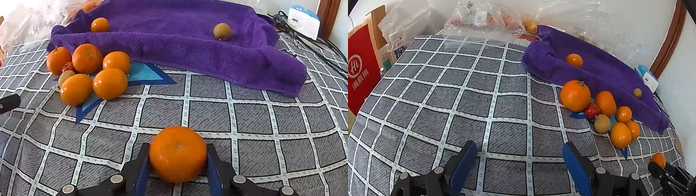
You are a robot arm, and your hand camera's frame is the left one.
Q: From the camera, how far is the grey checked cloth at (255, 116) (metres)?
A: 0.143
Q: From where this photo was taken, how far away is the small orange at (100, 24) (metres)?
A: 0.238
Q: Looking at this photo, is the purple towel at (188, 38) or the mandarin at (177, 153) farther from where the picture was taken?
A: purple towel
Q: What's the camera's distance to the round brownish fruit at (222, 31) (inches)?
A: 8.5
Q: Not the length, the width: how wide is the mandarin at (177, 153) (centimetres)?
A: 3.7
